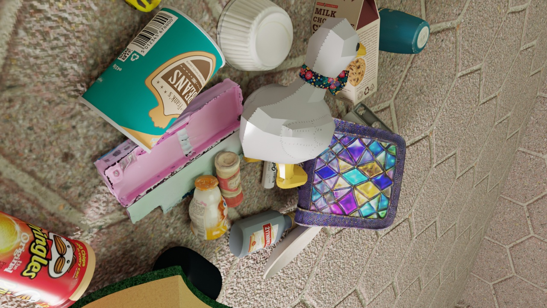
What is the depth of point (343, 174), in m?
0.693
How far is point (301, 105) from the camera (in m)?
0.521
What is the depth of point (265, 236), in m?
0.770
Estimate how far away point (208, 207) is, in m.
0.605
